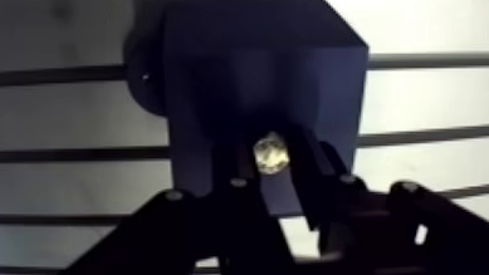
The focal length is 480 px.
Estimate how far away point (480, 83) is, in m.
0.249
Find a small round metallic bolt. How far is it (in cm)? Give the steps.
Pixel: (270, 146)
Edge pixels: (266, 134), (276, 173)
Apparent size = √((276 − 266)² + (173 − 134)²) = 40 px
Physical size ≈ 1.5 cm
Depth = focal length × physical size / apparent size = 480 × 1.5 / 40 = 18.0 cm
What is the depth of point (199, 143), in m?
0.182
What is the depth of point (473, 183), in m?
0.285
